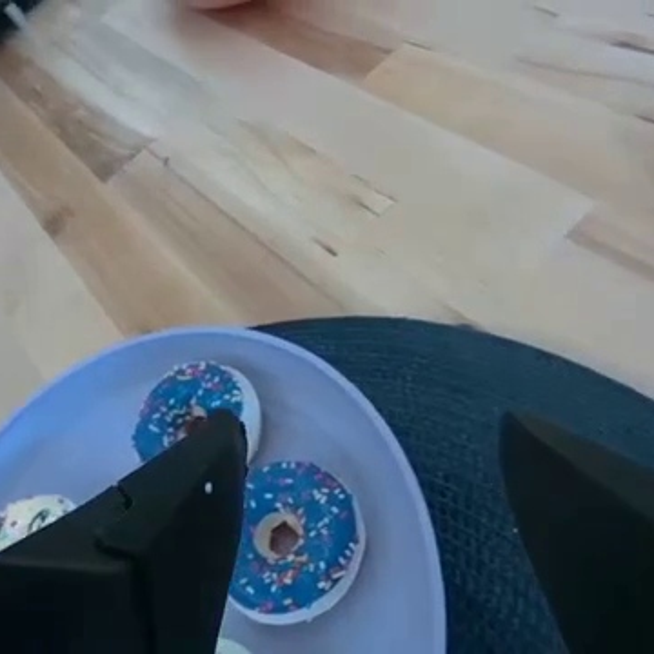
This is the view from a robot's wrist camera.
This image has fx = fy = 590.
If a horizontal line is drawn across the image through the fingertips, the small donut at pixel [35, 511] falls below it.
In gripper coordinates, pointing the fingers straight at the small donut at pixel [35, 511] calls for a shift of 112 mm to the left and 80 mm down.
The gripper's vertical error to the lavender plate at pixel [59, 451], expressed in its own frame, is 73 mm down.
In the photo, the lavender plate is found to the left of the gripper.
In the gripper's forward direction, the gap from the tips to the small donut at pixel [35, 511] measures 80 mm.
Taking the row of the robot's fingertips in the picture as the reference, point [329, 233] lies above it.
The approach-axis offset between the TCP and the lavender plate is 108 mm.
